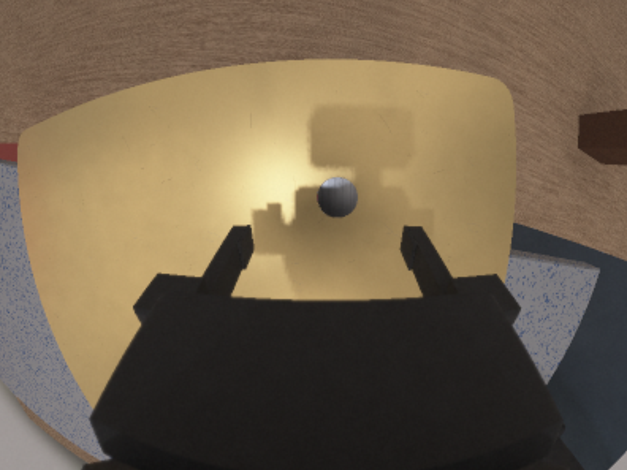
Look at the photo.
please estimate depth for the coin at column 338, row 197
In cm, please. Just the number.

14.9

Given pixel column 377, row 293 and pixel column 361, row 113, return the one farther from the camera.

pixel column 377, row 293

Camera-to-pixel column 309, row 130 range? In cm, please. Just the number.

14.2

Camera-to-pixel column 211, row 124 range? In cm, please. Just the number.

14.1

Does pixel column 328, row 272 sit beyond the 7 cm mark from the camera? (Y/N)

Y

